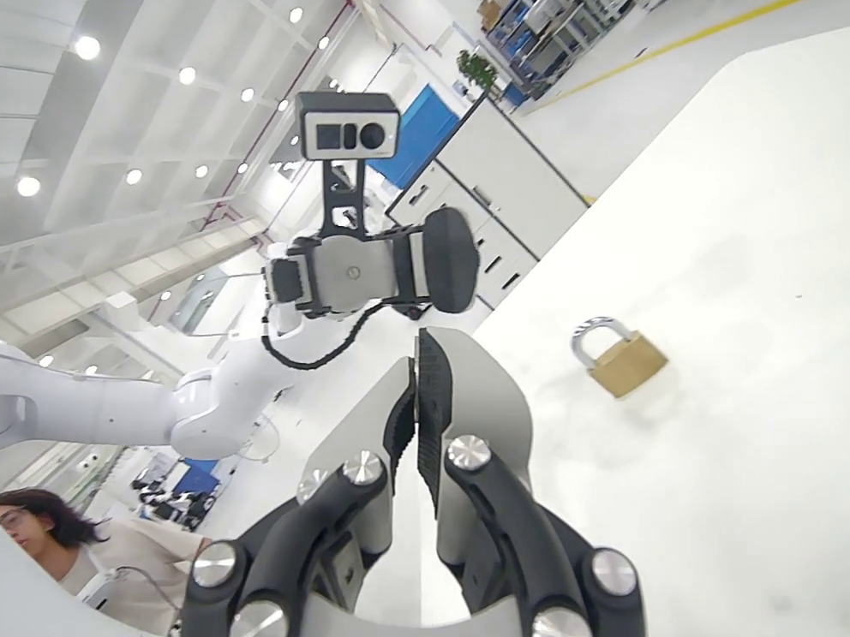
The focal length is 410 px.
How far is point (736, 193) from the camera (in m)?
0.318
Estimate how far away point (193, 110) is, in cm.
469.5
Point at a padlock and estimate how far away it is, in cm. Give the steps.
Pixel: (632, 359)
Endpoints: (591, 376), (636, 331)
Size in the image = √((636 − 591)² + (376 − 331)²) = 64 px
Real size ≈ 4.3 cm
Distance from the camera = focal length × real size ÷ size in the image = 410 × 4.3 ÷ 64 = 27.5 cm
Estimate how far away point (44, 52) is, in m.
2.740
